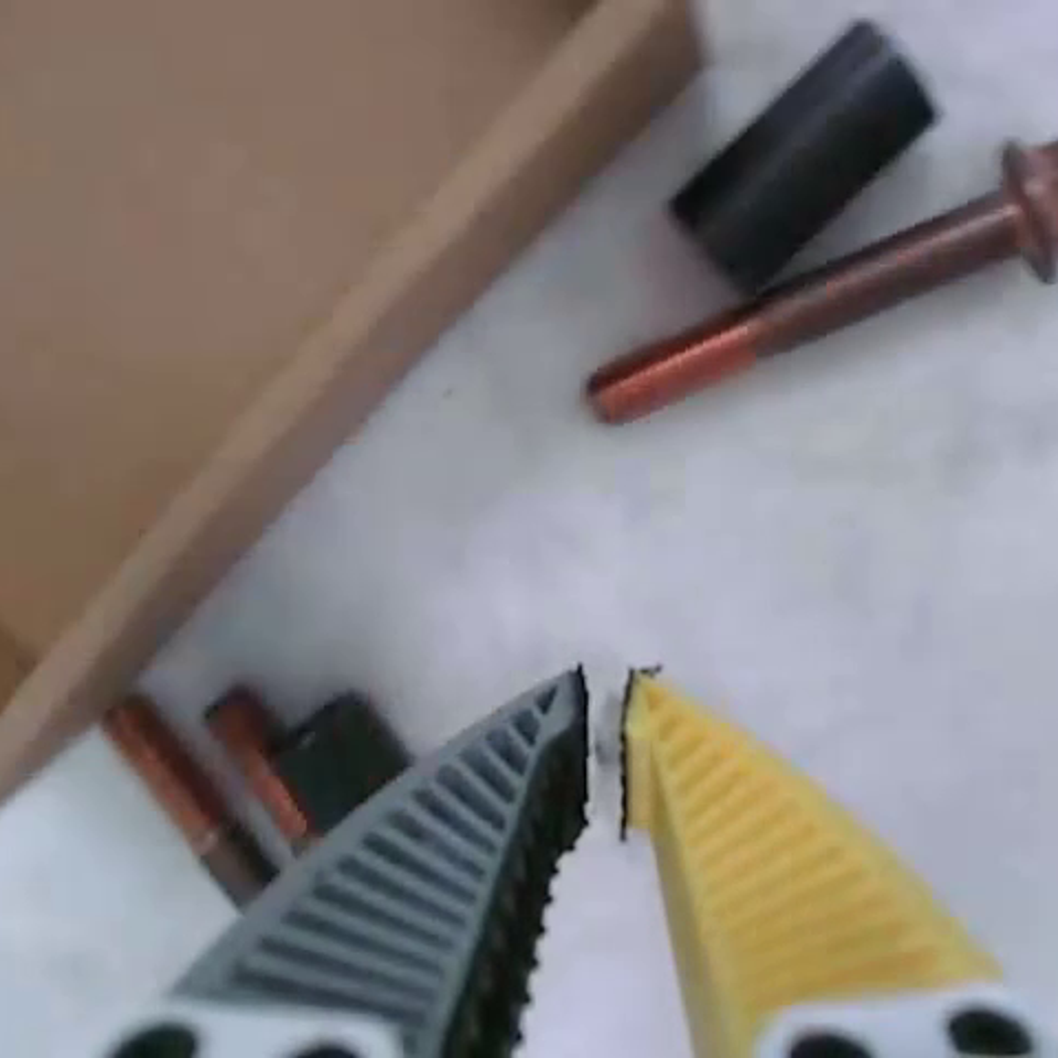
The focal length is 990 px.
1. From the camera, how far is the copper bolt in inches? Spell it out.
six inches
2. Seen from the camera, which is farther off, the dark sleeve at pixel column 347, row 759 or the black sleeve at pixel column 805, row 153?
the dark sleeve
